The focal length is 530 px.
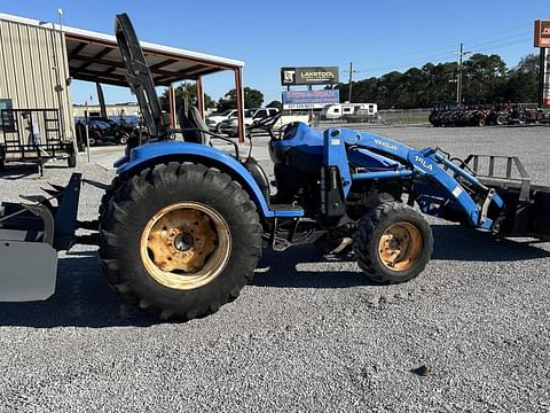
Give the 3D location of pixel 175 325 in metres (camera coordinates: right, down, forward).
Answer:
(-0.72, 0.86, 3.91)

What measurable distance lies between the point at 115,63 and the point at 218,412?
21774 mm

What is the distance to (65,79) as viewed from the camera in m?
17.4

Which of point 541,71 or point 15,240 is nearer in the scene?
point 15,240

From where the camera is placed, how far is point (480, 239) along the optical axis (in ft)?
20.2

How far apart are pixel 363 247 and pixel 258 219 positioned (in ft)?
3.23

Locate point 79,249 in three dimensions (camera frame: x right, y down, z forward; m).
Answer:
(-2.20, 0.49, 6.13)

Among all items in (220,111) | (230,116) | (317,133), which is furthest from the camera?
(220,111)

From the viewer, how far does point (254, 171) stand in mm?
4567

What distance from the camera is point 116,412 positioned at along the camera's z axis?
2838 mm

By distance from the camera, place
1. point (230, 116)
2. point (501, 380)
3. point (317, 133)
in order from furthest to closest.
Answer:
point (230, 116) > point (317, 133) > point (501, 380)

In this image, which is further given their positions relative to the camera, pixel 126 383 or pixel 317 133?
pixel 317 133

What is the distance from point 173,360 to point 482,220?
11.1 feet

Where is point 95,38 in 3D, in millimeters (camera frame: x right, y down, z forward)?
(-5751, -5402, 17413)

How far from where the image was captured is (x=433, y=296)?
171 inches

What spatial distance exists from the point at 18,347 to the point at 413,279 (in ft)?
10.4

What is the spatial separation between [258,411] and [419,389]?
2.97ft

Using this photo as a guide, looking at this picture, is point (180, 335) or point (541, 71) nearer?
point (180, 335)

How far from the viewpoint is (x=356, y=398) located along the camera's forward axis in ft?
9.35

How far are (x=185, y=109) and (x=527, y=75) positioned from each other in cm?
8196

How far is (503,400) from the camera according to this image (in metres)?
2.75

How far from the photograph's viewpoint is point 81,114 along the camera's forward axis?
58.1m

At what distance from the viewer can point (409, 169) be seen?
4.96 m
